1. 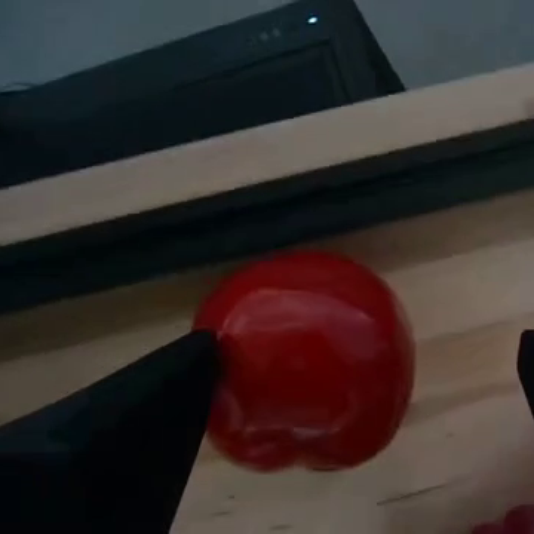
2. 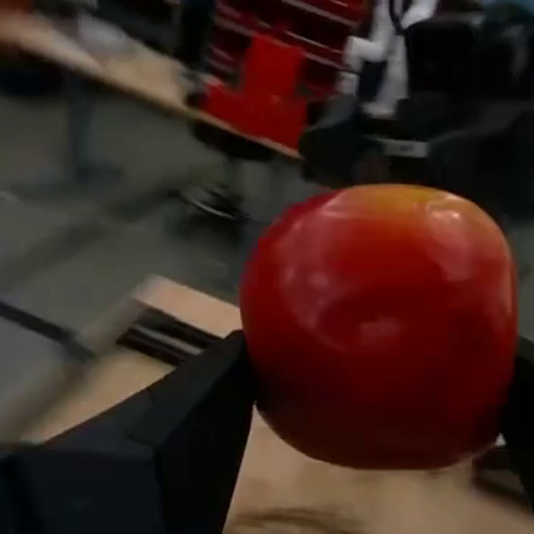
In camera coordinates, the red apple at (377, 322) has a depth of 7.8 centimetres.
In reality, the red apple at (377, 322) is 4.9 centimetres wide.
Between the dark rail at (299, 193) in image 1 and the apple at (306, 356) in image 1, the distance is 6.1 centimetres.
